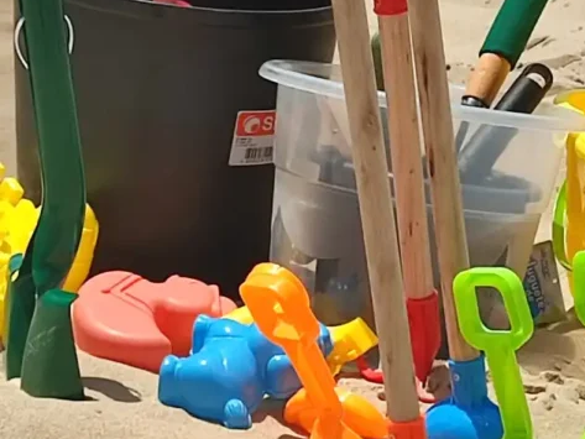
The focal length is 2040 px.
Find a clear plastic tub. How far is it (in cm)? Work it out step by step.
Pixel: (334, 194)
Edges: (275, 192), (554, 174)
Size in pixels = √((554 - 275)² + (192 - 174)²) = 280 px
Actual size ≈ 27.5 cm
Distance from the camera = focal length × actual size / size in pixels = 2040 × 27.5 / 280 = 200.4 cm
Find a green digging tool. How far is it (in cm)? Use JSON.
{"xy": [57, 177], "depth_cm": 170.0}
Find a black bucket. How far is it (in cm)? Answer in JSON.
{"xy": [178, 95], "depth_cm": 202.0}
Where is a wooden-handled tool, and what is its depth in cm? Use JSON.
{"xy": [356, 74], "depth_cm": 160.6}
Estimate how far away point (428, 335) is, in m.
1.852
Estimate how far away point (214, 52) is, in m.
2.014
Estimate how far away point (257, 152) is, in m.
2.072
